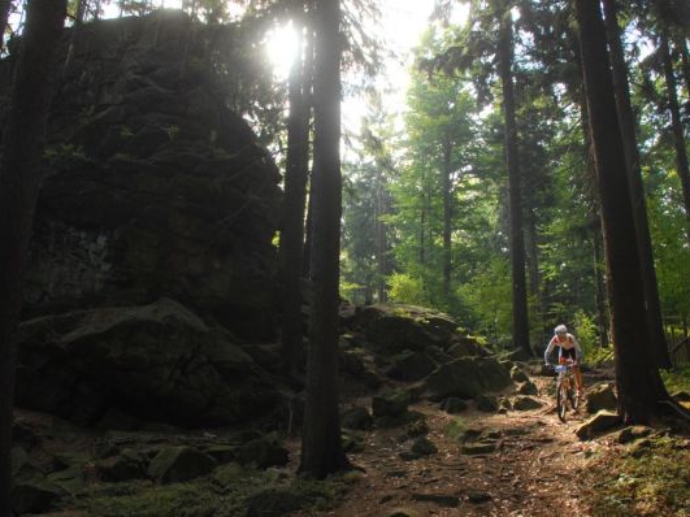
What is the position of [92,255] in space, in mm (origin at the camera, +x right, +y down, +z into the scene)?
(-6409, -82, 13203)

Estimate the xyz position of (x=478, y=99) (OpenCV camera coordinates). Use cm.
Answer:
(604, -717, 2286)

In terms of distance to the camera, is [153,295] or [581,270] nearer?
[153,295]

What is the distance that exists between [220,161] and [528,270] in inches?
1099

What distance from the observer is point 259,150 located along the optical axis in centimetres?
1704

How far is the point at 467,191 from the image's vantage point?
102 ft

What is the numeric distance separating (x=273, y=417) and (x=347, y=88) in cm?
947

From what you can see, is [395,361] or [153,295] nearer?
[153,295]

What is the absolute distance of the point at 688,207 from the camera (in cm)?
2192

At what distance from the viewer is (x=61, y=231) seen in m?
13.2

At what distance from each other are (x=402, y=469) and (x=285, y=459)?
2.17m

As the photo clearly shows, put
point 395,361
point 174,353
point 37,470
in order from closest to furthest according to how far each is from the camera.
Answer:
point 37,470
point 174,353
point 395,361

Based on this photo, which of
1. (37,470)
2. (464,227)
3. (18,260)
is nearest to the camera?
(18,260)

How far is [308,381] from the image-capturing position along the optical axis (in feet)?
27.4

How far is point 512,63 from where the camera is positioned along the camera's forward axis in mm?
21657

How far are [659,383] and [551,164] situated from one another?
22.7 m

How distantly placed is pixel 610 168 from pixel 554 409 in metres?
5.48

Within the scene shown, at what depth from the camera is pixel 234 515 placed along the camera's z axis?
6.82 metres

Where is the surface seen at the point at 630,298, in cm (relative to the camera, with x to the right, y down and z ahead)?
(487, 68, 856)

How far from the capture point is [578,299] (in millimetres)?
39074

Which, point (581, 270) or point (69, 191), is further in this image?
point (581, 270)

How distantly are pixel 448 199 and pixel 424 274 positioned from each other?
514 centimetres

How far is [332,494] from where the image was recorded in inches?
283
